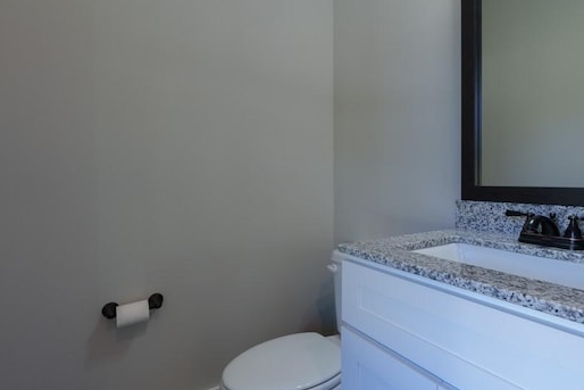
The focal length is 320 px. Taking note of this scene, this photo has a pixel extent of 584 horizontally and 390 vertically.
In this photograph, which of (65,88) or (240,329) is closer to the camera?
(65,88)

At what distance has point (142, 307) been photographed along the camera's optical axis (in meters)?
1.34

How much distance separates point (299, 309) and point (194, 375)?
58 centimetres

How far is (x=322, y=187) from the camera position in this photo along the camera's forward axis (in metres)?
1.84

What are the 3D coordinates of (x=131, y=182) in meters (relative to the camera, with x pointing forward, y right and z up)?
(1.36, -0.65, 0.05)

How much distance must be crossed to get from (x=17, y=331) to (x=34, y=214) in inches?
16.1

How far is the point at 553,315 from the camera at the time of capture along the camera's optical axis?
0.47 meters

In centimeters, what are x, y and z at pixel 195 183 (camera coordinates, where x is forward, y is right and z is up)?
(149, -43, 5)

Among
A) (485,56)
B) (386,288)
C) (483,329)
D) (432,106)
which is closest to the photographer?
(483,329)

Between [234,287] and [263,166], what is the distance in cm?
61

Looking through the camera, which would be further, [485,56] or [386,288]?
[485,56]

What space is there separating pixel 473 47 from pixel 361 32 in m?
0.68

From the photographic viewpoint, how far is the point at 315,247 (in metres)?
1.83

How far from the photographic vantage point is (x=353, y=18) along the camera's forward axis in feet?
5.51

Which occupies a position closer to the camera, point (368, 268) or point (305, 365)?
point (368, 268)

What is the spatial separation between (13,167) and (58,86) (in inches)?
12.7

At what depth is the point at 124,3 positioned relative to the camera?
4.34ft

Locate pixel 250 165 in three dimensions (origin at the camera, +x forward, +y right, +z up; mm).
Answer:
(1611, -199, 150)

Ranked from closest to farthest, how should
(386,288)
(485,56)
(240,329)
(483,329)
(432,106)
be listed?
(483,329) → (386,288) → (485,56) → (432,106) → (240,329)

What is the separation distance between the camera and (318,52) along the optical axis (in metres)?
1.79

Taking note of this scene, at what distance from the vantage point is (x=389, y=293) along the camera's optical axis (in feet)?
2.54

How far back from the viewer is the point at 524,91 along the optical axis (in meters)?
1.02

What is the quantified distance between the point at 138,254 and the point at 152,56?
0.83 m
